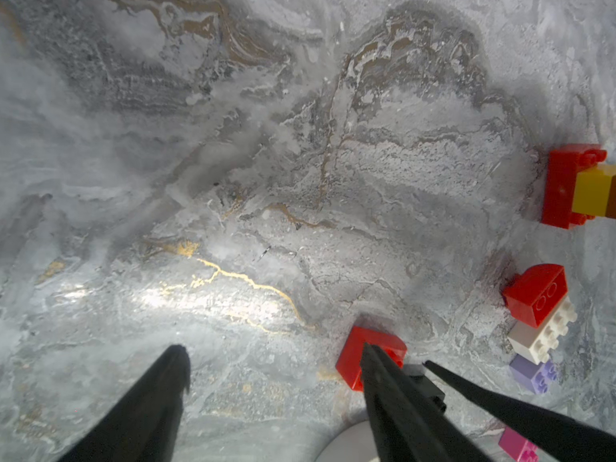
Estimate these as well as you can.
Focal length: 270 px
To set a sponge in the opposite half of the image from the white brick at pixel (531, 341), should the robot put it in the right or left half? left
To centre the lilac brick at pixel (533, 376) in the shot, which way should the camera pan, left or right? right
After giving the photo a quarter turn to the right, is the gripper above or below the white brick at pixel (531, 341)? above
